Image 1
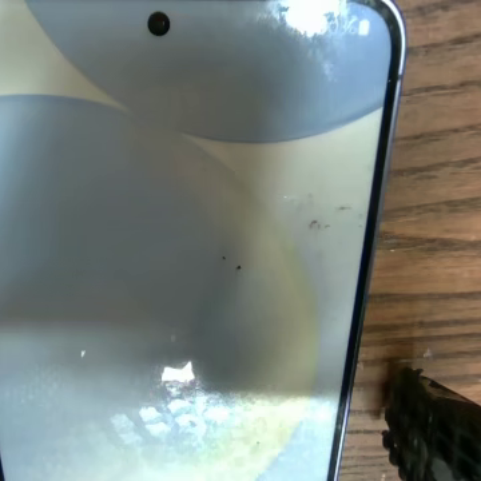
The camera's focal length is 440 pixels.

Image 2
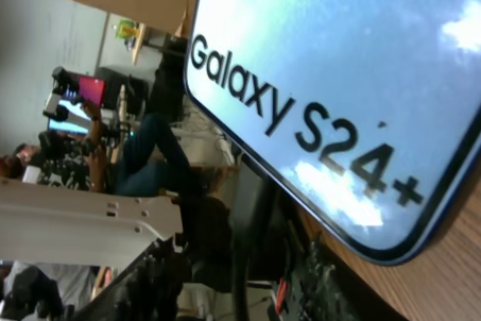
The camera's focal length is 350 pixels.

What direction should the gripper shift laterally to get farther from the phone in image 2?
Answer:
left
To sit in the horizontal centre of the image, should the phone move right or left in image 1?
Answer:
right
